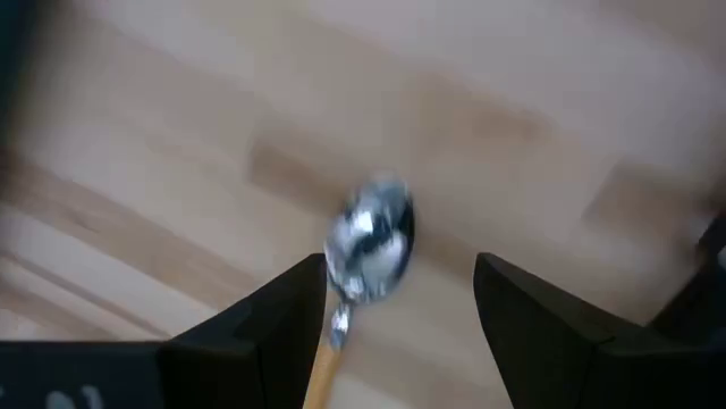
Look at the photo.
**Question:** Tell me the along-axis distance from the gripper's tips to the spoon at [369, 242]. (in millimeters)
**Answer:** about 70 mm

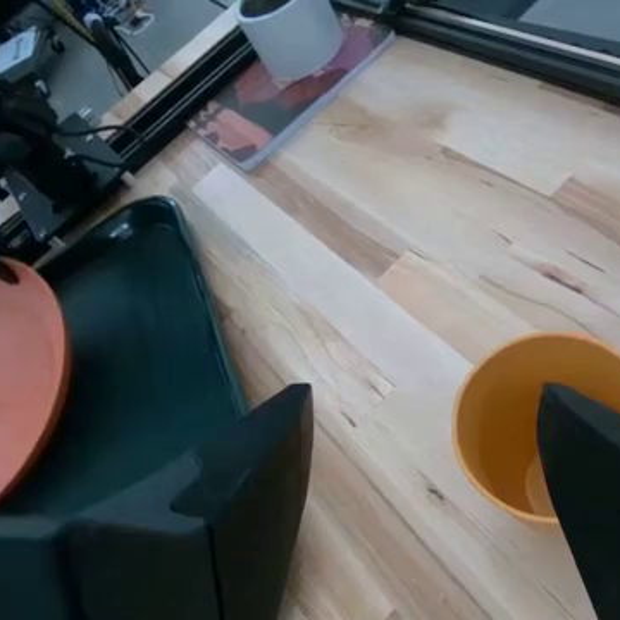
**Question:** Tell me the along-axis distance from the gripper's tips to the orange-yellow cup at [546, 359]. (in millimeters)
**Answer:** about 130 mm

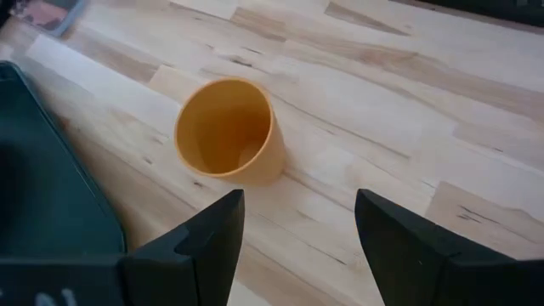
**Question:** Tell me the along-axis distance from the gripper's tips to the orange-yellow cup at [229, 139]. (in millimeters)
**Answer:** about 173 mm

